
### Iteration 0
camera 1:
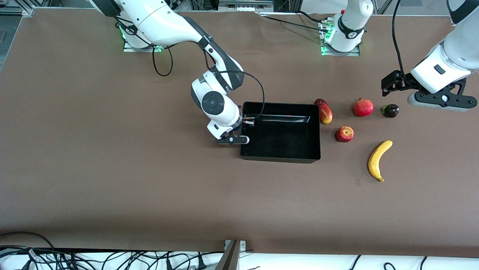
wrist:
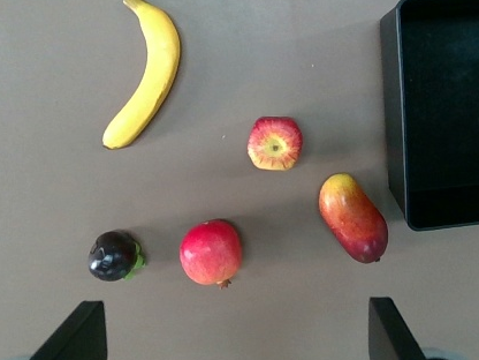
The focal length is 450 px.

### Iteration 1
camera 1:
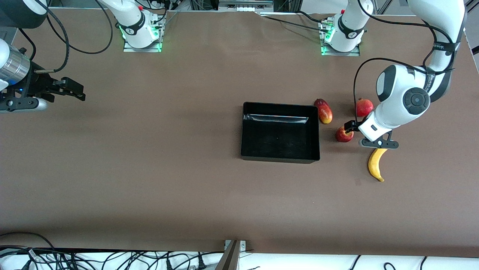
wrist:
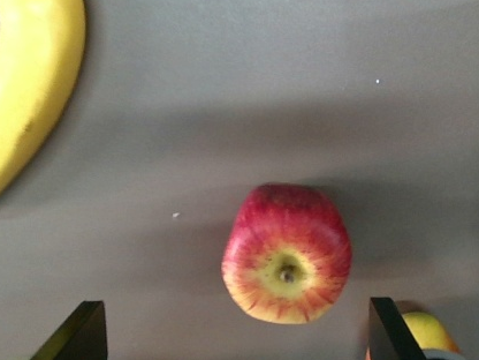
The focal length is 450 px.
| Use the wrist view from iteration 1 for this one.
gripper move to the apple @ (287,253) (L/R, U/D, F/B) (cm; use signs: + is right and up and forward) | +1.9, +0.3, +5.2 |
